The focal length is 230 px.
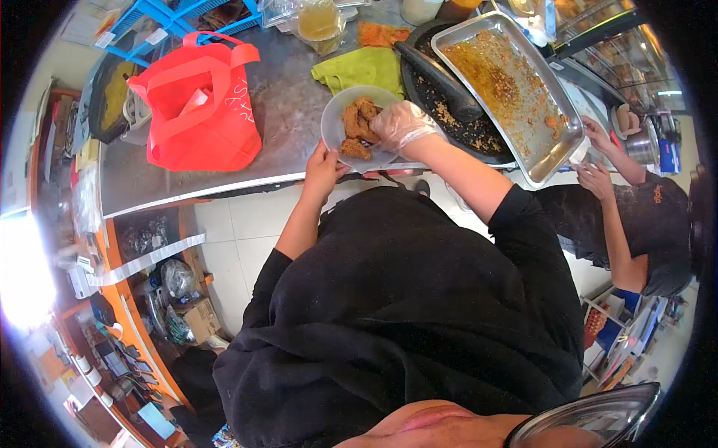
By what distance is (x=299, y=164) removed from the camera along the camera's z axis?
48.9 cm

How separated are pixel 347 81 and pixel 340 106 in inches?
2.43

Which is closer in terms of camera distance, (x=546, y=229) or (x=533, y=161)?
(x=546, y=229)

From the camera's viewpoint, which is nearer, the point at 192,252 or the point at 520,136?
the point at 520,136

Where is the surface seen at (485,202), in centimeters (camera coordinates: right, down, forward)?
(21.9, -3.4, 33.9)

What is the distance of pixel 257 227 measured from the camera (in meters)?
1.28

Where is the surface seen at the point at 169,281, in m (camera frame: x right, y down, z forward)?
(-1.220, 0.395, 1.129)

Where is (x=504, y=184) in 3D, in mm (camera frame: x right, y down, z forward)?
(265, -66, 341)

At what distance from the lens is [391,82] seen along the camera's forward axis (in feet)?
1.42

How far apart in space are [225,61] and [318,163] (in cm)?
24.1

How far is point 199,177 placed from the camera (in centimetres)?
49.8

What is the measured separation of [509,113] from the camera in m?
0.39

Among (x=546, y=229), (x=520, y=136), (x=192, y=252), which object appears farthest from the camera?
(x=192, y=252)

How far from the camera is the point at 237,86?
1.013 feet

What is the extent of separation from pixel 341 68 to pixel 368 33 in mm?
129

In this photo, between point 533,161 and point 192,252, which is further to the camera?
point 192,252

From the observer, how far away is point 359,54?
1.432 ft

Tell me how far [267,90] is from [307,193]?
305 millimetres

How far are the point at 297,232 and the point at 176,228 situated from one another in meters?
1.33

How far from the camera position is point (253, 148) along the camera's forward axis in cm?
44.6

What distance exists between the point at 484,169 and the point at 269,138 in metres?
0.45

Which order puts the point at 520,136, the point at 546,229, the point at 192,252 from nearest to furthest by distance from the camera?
the point at 546,229
the point at 520,136
the point at 192,252

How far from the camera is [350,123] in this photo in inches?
17.69
